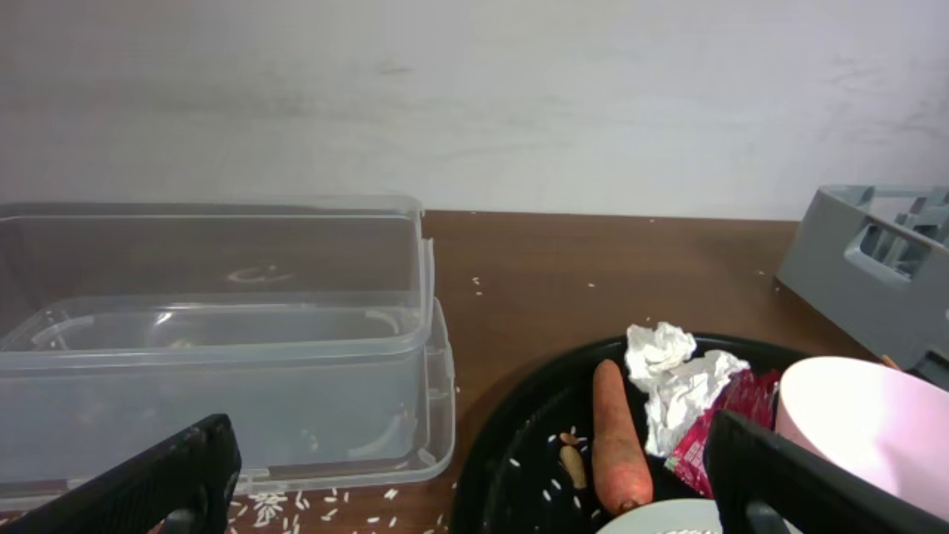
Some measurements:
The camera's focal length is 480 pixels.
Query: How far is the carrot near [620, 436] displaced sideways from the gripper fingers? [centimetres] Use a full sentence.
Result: To line the gripper up with the carrot near [620, 436], it needs to move 8.6 cm to the right.
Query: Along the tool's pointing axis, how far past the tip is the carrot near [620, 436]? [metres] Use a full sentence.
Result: The forward offset of the carrot near [620, 436] from the gripper's fingertips along the tool axis is 0.138 m.
